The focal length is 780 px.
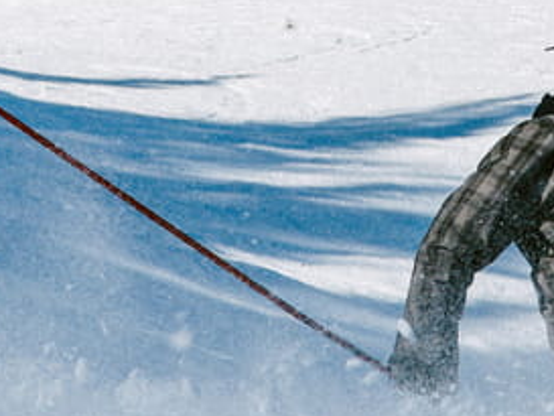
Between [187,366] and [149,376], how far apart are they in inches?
7.3

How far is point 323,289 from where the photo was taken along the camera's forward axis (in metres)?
4.34

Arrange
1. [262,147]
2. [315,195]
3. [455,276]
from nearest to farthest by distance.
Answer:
[455,276] → [315,195] → [262,147]

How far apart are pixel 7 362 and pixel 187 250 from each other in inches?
81.1

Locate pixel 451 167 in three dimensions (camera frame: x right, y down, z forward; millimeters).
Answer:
(1561, -357, 6801)

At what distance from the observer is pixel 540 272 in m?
2.11

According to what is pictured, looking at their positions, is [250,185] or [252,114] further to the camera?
[252,114]

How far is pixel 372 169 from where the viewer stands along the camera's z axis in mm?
6850

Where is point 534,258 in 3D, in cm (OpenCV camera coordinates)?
(73, 15, 215)

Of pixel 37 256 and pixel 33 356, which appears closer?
pixel 33 356

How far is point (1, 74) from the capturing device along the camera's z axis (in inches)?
374

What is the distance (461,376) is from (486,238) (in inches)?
66.0

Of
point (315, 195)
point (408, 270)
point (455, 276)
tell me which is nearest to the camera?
point (455, 276)

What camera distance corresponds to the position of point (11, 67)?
1012cm

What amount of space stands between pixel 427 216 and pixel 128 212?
2.32m

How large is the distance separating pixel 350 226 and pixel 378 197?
0.69 m

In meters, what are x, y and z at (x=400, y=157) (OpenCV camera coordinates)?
(1.16, -0.47, 7.16)

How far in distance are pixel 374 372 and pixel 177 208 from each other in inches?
126

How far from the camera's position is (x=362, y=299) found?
4298 mm

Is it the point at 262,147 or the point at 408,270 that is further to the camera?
the point at 262,147

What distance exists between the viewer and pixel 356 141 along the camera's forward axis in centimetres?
767

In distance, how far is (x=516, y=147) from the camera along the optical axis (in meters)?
2.04

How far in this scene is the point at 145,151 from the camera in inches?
270
